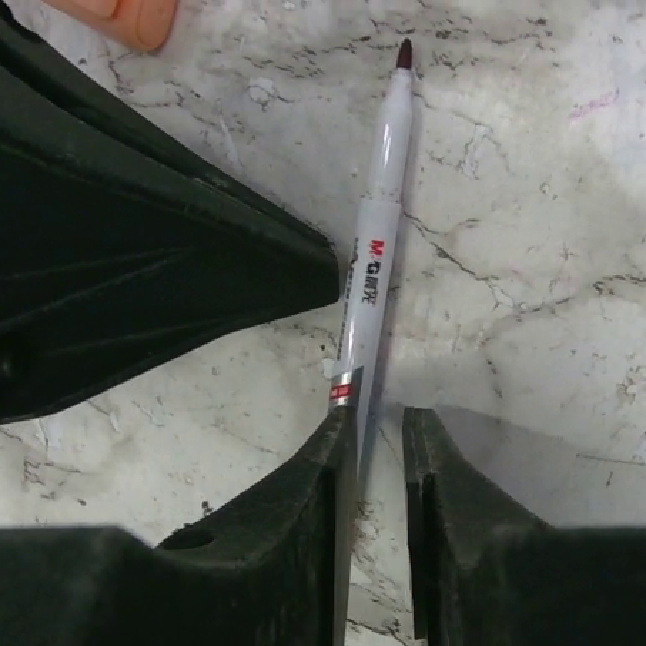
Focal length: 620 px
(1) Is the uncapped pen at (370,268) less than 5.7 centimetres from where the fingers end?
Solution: Yep.
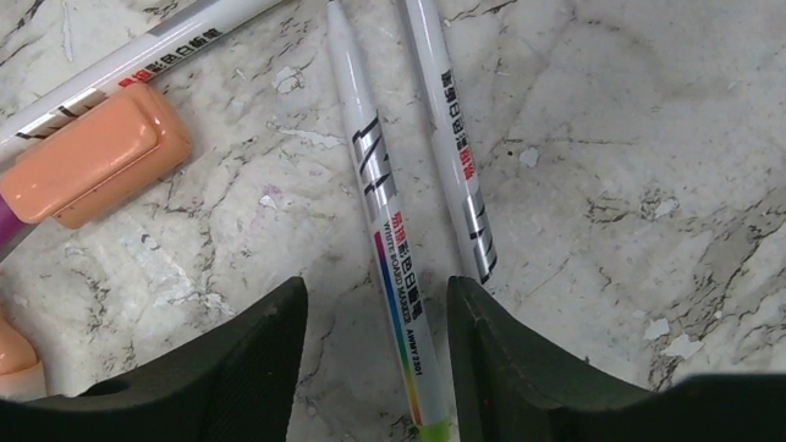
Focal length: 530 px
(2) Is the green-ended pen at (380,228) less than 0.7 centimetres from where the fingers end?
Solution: Nope.
